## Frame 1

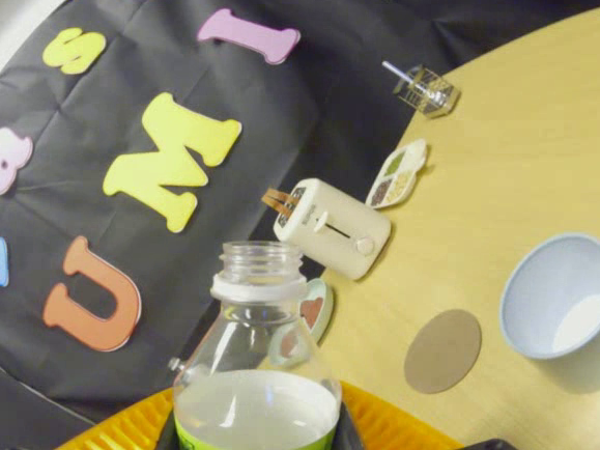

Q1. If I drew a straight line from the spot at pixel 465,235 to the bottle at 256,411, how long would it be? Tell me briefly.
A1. ~0.379 metres

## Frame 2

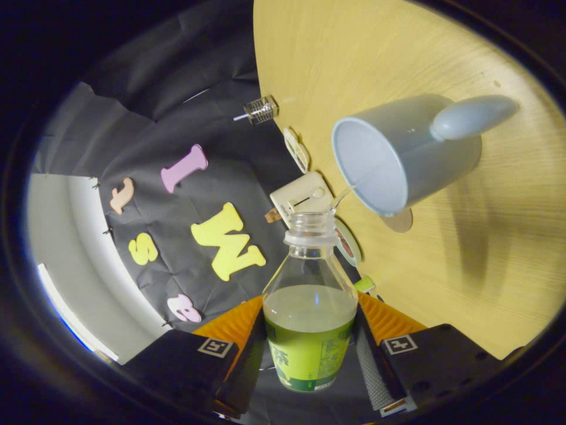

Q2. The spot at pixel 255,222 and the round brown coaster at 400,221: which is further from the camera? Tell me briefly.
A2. The spot at pixel 255,222 is further away.

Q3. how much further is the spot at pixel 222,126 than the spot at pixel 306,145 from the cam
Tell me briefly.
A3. Around 0.321 metres, I think.

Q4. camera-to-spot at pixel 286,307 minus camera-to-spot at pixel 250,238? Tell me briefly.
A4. I'd say -0.764 metres.

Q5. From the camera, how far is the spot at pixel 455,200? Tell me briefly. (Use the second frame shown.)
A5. Looks like 0.127 metres.

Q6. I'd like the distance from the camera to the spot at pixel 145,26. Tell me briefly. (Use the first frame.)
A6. 0.788 metres or so.

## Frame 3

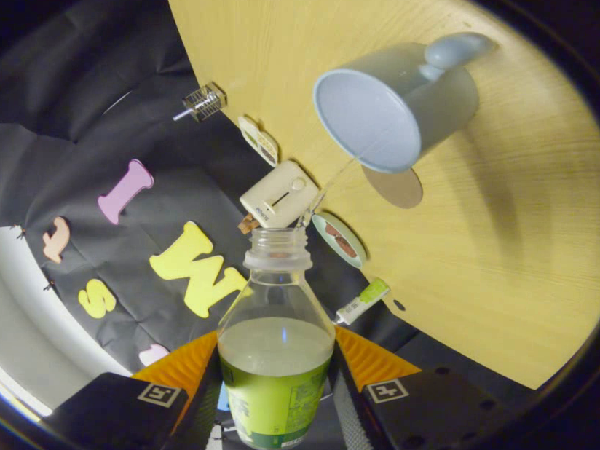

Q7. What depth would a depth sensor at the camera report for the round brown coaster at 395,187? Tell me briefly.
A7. Looks like 0.298 metres.

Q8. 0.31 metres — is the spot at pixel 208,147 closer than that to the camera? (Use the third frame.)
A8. No

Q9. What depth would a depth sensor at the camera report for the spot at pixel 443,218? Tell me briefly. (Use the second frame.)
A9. Close to 0.157 metres.

